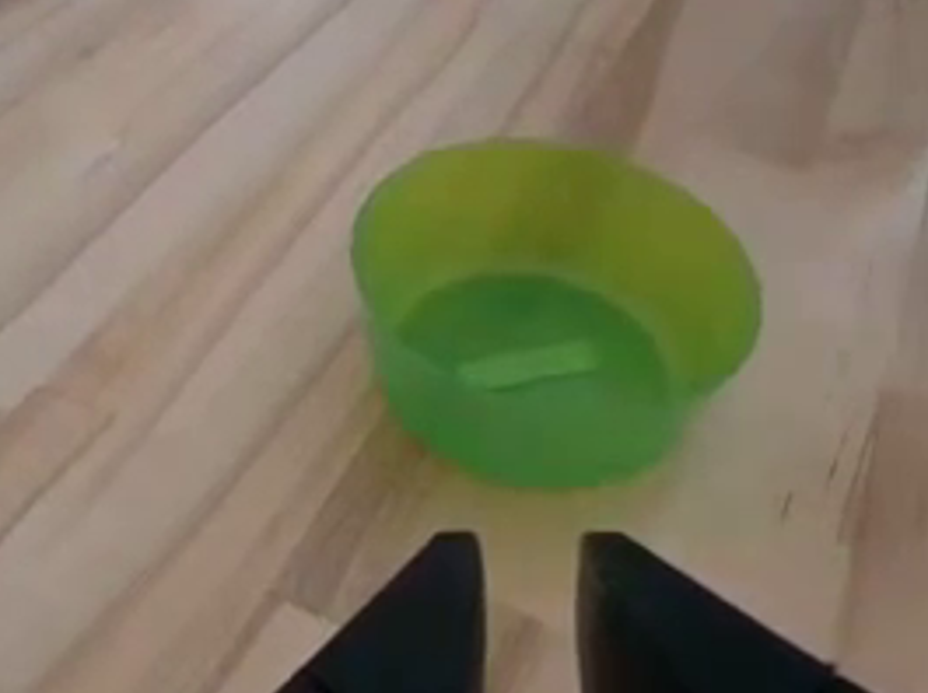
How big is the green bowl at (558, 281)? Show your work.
Actual size ~ 11.8 cm
Opposite edges: (365, 313), (758, 313)
Size in pixels = 758 - 365 = 393 px
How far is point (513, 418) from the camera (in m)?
0.303
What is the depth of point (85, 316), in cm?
34.5
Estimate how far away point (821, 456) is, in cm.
34.6
